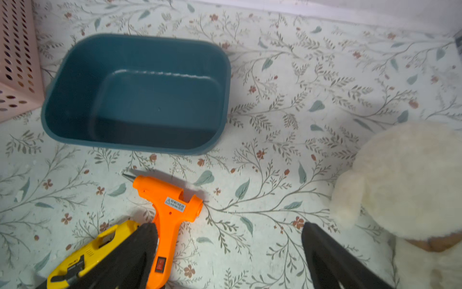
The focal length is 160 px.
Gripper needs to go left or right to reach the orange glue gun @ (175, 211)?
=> left
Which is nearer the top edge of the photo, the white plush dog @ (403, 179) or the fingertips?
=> the white plush dog @ (403, 179)
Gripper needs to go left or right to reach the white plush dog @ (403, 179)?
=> right
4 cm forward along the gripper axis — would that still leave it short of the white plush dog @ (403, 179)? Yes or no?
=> yes
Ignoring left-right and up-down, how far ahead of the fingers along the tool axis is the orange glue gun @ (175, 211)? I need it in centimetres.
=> about 9.3 cm
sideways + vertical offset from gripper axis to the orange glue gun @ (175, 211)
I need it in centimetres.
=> 7.4 cm left, 8.8 cm down
